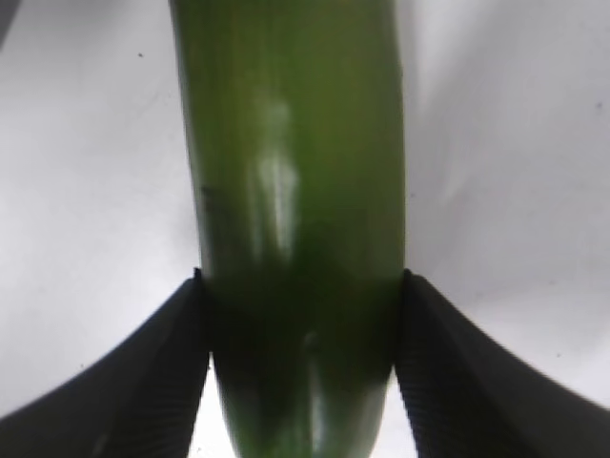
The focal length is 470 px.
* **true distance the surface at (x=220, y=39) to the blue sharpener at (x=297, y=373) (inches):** No blue sharpener visible.
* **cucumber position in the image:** (x=296, y=191)
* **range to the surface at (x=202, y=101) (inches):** 3.8
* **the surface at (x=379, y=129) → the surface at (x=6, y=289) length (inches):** 5.5
